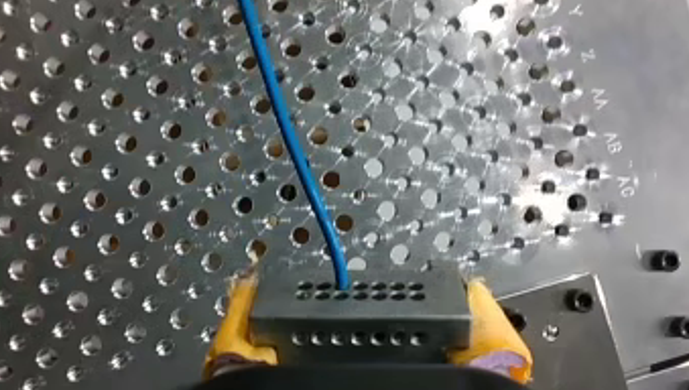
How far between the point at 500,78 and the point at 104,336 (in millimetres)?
206

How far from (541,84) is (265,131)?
4.81 inches

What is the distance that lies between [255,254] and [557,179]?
0.137 metres

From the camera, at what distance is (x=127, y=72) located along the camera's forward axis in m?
0.270

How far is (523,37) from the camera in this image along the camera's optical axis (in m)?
0.269

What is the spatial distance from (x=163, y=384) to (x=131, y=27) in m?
0.155

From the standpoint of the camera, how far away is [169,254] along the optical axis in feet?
0.873

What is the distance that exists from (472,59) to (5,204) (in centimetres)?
21.1

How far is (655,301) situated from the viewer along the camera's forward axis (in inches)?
10.51

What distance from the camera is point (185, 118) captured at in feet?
0.877

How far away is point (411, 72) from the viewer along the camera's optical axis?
268 millimetres

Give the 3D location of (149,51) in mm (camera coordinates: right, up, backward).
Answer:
(-84, 62, -267)

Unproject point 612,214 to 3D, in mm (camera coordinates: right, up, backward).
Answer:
(118, -9, -268)

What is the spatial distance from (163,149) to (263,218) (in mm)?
52

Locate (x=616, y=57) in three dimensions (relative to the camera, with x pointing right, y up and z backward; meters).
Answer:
(0.119, 0.060, -0.269)

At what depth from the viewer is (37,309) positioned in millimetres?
267

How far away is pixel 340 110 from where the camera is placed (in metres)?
0.271

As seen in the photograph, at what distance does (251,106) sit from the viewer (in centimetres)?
26.8
